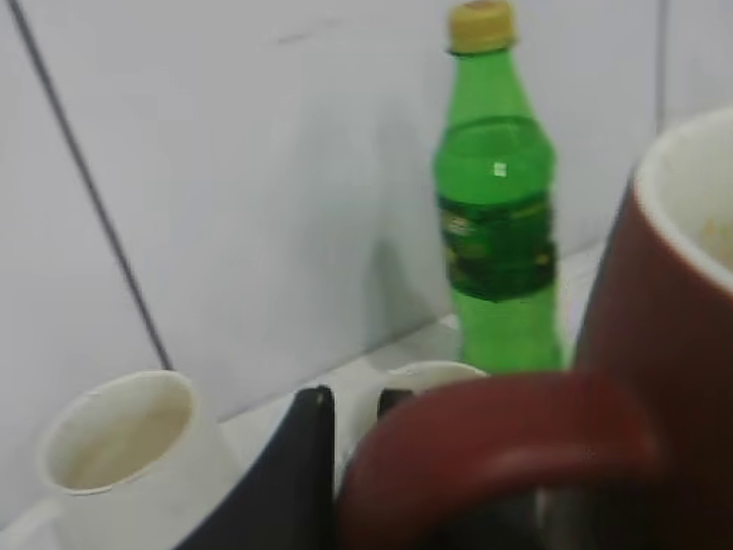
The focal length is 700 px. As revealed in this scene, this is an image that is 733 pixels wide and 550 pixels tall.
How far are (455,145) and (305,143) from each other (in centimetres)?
10.5

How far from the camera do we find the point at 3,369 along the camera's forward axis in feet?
1.25

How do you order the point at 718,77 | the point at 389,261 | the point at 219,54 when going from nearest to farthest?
the point at 219,54 → the point at 389,261 → the point at 718,77

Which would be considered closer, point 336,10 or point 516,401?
point 516,401

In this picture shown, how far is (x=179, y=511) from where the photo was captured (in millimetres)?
337

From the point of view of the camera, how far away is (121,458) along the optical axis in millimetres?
380

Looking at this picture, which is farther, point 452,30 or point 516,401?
point 452,30

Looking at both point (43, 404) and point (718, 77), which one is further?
point (718, 77)

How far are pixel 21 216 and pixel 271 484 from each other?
0.32 m

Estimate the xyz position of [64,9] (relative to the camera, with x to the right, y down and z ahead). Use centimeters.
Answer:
(-14.2, -12.5, 32.2)

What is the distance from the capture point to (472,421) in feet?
0.25

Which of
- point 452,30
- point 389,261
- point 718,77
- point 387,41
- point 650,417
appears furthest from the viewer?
point 718,77

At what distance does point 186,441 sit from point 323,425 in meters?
0.25

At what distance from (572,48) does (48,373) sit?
386 mm

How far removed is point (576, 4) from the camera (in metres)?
0.46

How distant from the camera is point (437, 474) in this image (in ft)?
0.24

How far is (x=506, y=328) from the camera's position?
37.6 centimetres

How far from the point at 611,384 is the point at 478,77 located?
0.872ft

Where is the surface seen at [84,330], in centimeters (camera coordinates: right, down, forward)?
(-16.0, 3.2, 39.2)

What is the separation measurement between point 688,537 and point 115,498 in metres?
0.29

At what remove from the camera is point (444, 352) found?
48.2 cm

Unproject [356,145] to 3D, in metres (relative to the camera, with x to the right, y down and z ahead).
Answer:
(-0.006, -0.079, 0.424)

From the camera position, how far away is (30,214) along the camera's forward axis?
0.35 metres
